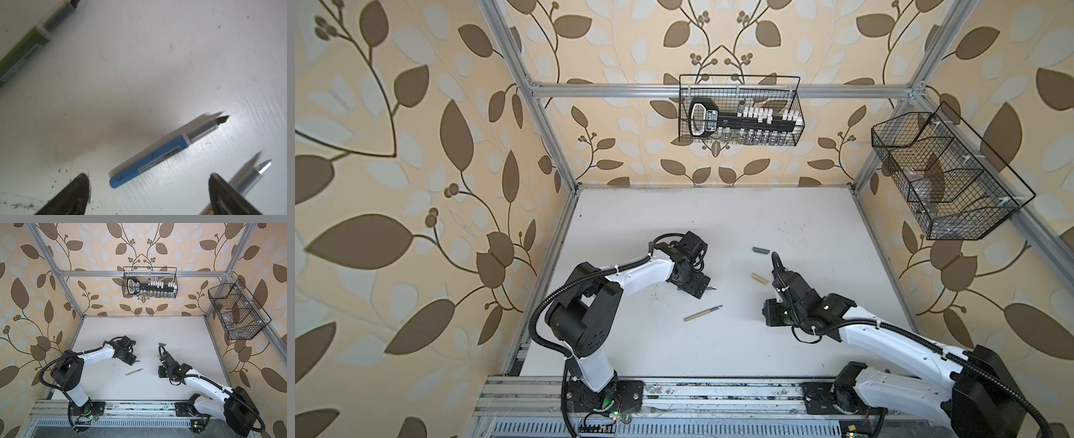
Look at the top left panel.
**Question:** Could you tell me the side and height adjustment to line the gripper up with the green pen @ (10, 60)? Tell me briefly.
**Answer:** Approximately 0.105 m left and 0.072 m up.

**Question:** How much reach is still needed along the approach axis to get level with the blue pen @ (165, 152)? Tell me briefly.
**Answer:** Around 0.025 m to go.

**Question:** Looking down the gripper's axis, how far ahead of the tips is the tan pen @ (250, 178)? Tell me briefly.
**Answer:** Something like 0.020 m.

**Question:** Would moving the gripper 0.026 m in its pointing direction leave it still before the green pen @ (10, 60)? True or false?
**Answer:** true

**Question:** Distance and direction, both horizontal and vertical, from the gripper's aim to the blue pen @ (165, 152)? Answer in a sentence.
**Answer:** 0.015 m right and 0.002 m up should do it.

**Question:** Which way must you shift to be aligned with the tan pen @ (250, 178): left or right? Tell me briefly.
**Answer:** Looks like right.

